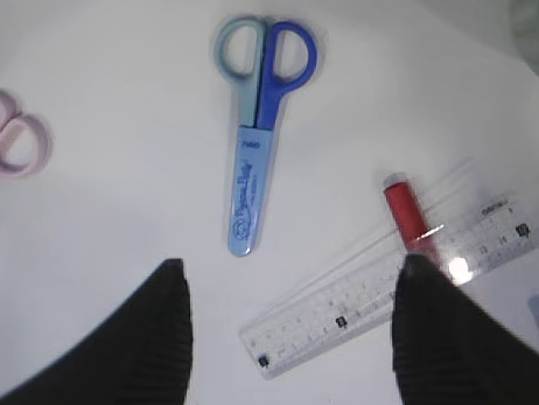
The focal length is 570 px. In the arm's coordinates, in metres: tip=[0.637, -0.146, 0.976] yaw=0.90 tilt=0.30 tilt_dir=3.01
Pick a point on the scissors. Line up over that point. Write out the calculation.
Scissors: at (264, 88)
Going straight down, the gripper lands at: (335, 143)
Error right in the image: about -0.037 m
Error up in the image: about 0.028 m
Image right, in the arm's axes = (cos(yaw), sin(yaw)) = (cos(0.90), sin(0.90)) = (0.622, 0.783)
Image up, in the arm's axes = (-sin(yaw), cos(yaw)) = (-0.783, 0.622)
Move = error right * image right + error up * image up = -0.037 * (0.622, 0.783) + 0.028 * (-0.783, 0.622) = (-0.045, -0.012) m
Goal = tip + move = (0.637, -0.146) + (-0.045, -0.012) = (0.592, -0.158) m
Distance to move = sqrt((-0.045)^2 + (-0.012)^2) = 0.047 m
Lined up already (within 0.02 m)? 0.047 >= 0.02, so no
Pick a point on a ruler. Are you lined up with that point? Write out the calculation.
Ruler: at (321, 318)
Going straight down, the gripper lands at: (335, 143)
Error right in the image: about -0.005 m
Error up in the image: about -0.090 m
Image right, in the arm's axes = (cos(yaw), sin(yaw)) = (cos(0.90), sin(0.90)) = (0.622, 0.783)
Image up, in the arm's axes = (-sin(yaw), cos(yaw)) = (-0.783, 0.622)
Move = error right * image right + error up * image up = -0.005 * (0.622, 0.783) + (-0.090) * (-0.783, 0.622) = (0.067, -0.060) m
Goal = tip + move = (0.637, -0.146) + (0.067, -0.060) = (0.704, -0.206) m
Distance to move = sqrt(0.067^2 + (-0.060)^2) = 0.090 m
Lined up (within 0.02 m)? 0.090 >= 0.02, so no
